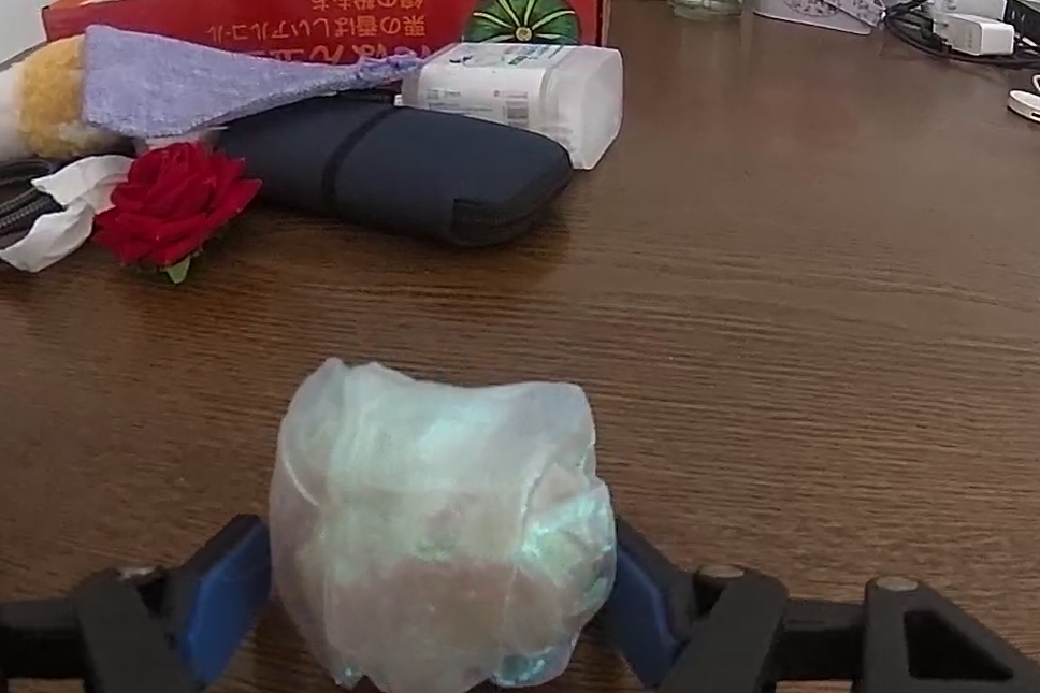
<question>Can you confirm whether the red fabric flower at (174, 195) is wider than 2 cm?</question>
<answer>yes</answer>
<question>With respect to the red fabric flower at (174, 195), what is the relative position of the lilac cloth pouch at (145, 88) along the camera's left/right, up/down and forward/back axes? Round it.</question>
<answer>3 cm left, 5 cm up, 3 cm forward</answer>
